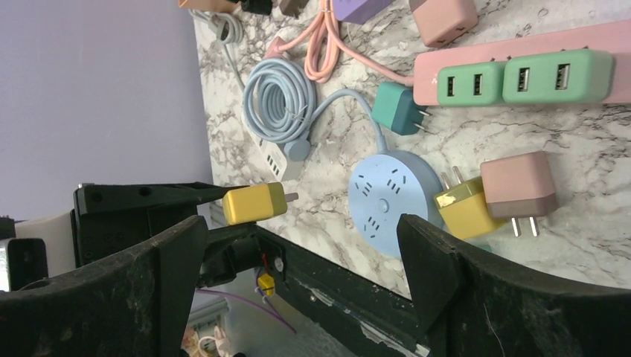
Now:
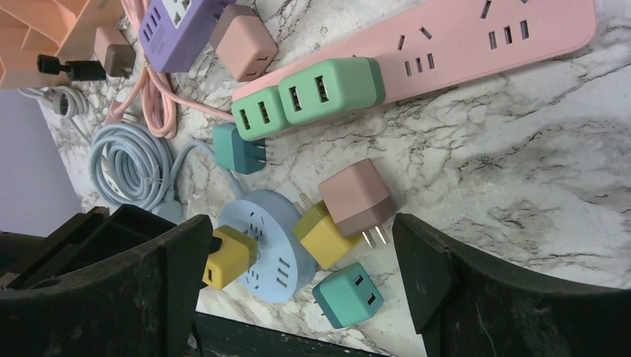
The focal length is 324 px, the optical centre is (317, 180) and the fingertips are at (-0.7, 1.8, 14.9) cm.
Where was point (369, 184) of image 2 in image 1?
[541, 177]
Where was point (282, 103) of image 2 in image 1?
[504, 80]
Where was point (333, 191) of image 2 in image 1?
[498, 173]
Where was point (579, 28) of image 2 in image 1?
out of view
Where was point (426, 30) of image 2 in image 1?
out of view
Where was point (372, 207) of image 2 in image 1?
[537, 198]
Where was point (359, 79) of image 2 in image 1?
[601, 74]
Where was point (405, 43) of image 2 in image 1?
out of view
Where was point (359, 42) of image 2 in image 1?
[602, 34]
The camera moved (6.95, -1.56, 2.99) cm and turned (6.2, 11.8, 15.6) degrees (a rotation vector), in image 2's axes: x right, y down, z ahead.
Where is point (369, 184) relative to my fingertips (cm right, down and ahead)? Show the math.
Same point in image 1: (541, 177)
Lens distortion: small
With the camera's turn undone = (541, 177) rotated by (-6.2, -11.8, -15.6) degrees = (450, 165)
Shift in x = 450 − 369 = 81 px
Pixels from centre = 450 − 317 = 133 px
Depth = (focal length × move right − pixels from centre × move ahead) ÷ shift = (324 × 6.95 − 133 × 2.99) ÷ 81 = (2251.8 − 397.67) ÷ 81 = 1854.13 ÷ 81 = 22.9 cm
Right of the camera = (x − centre x) × depth ÷ focal length = (369 − 317) × 22.9 ÷ 324 = 3.7 cm
Down from the camera = (y − centre y) × depth ÷ focal length = (184 − 180) × 22.9 ÷ 324 = 0.3 cm
From the fingertips = (right, down, depth) − fingertips = (3.7, 0.3, 22.9) − (-0.7, 1.8, 14.9) = (4.4, -1.5, 8.0) cm
Is that point where the fingertips would close? no
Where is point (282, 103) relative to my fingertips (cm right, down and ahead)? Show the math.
Same point in image 1: (504, 80)
Lens distortion: small
With the camera's turn undone = (504, 80) rotated by (-6.2, -11.8, -15.6) degrees = (395, 91)
Shift in x = 395 − 282 = 113 px
Pixels from centre = 395 − 317 = 78 px
Depth = (focal length × move right − pixels from centre × move ahead) ÷ shift = (324 × 6.95 − 78 × 2.99) ÷ 113 = (2251.8 − 233.22) ÷ 113 = 2018.58 ÷ 113 = 17.9 cm
Right of the camera = (x − centre x) × depth ÷ focal length = (282 − 317) × 17.9 ÷ 324 = -1.9 cm
Down from the camera = (y − centre y) × depth ÷ focal length = (103 − 180) × 17.9 ÷ 324 = -4.3 cm
From the fingertips = (right, down, depth) − fingertips = (-1.9, -4.3, 17.9) − (-0.7, 1.8, 14.9) = (-1.2, -6.1, 3.0) cm
Is that point where the fingertips would close? no
